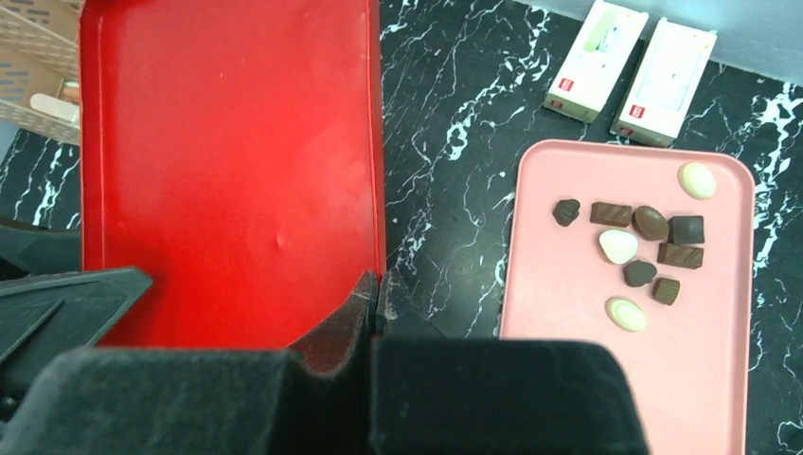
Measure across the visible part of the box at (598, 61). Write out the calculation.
Actual size ≈ 5.3 cm
Opposite edges: (571, 47), (619, 72)
Apparent size = √((619 − 571)² + (72 − 47)²) = 54 px
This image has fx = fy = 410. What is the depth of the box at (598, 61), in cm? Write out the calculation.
Distance = focal length × actual size / apparent size = 410 × 5.3 / 54 = 40.2 cm
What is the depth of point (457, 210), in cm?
44.4
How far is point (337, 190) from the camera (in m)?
0.170
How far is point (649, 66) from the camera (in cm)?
39.8
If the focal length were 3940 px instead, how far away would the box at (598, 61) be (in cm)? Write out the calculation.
Distance = focal length × actual size / apparent size = 3940 × 5.3 / 54 = 386.7 cm
